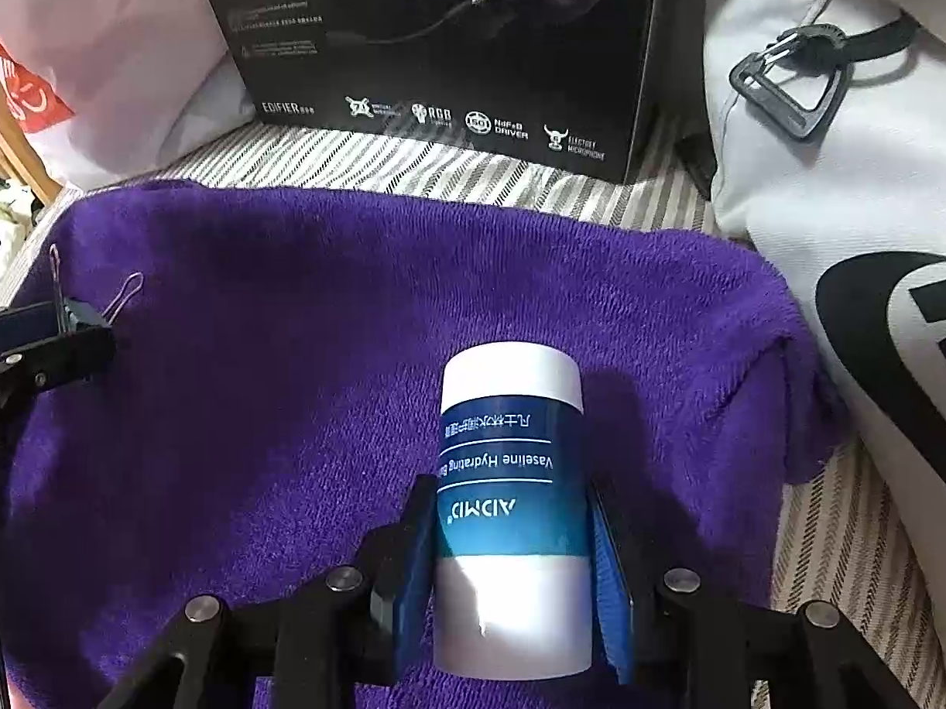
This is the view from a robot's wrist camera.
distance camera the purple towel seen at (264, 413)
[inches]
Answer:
5.6 inches
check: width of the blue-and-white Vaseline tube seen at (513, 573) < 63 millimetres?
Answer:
Yes
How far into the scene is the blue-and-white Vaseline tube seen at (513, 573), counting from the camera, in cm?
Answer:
8.8 centimetres
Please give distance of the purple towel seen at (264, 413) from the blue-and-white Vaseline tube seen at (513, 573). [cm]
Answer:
10.2 centimetres
